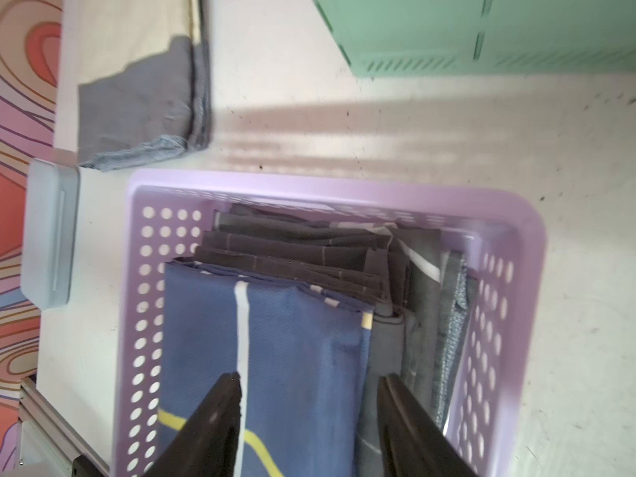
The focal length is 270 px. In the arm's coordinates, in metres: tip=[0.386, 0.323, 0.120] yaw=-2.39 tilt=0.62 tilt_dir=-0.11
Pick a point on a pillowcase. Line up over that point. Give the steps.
Pillowcase: pixel (296, 330)
Going straight down, the gripper lands at: (354, 347)
Offset right in the picture ≈ -0.035 m
Offset up in the picture ≈ 0.002 m
Picture right, in the arm's axes = (cos(yaw), sin(yaw)) = (cos(-2.39), sin(-2.39)) = (-0.731, -0.683)
Picture up, in the arm's axes = (-sin(yaw), cos(yaw)) = (0.683, -0.731)
Move = offset right × picture right + offset up × picture up = -0.035 × (-0.731, -0.683) + 0.002 × (0.683, -0.731) = (0.027, 0.022) m
New position = tip + move = (0.386, 0.323) + (0.027, 0.022) = (0.413, 0.345) m
Distance to move = √(0.027² + 0.022²) = 0.035 m
Lined up to begin with (within 0.02 m)? 0.035 ≥ 0.02, so no
